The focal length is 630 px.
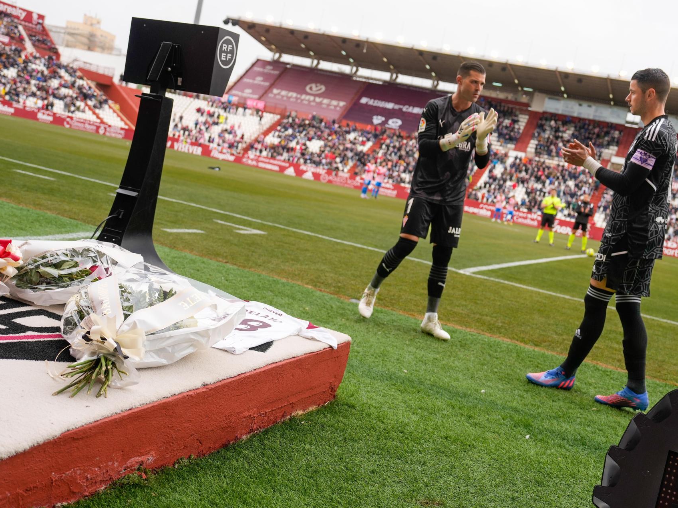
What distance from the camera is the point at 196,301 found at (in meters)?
2.50

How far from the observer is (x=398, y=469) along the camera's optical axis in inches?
99.6

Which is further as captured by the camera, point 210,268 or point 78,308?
point 210,268

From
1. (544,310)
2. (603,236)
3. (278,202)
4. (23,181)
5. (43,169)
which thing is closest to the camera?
(603,236)

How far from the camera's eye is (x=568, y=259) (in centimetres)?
1571

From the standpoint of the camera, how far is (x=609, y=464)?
1.58 metres

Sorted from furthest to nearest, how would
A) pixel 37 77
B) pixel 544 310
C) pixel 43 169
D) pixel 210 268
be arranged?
1. pixel 37 77
2. pixel 43 169
3. pixel 544 310
4. pixel 210 268

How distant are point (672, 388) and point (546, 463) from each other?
2.54m

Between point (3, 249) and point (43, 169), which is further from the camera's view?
point (43, 169)

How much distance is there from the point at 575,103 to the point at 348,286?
42.9m

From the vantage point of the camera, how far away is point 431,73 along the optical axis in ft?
163

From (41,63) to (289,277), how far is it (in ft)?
156

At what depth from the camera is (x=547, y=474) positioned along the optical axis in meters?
2.75

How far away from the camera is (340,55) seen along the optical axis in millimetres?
51386

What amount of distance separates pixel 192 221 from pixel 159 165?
210 inches

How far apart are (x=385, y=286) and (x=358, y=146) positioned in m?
39.0

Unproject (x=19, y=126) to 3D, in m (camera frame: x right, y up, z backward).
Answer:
(-12.30, 4.92, -24.33)

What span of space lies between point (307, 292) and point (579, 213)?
1536 centimetres

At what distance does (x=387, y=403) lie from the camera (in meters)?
3.24

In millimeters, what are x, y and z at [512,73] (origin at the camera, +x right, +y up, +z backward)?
(12055, 12565, -43400)

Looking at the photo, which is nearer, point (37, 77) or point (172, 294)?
point (172, 294)

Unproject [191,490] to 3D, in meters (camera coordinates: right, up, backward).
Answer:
(-0.49, -0.78, -2.07)

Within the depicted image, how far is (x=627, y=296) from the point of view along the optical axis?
12.7ft
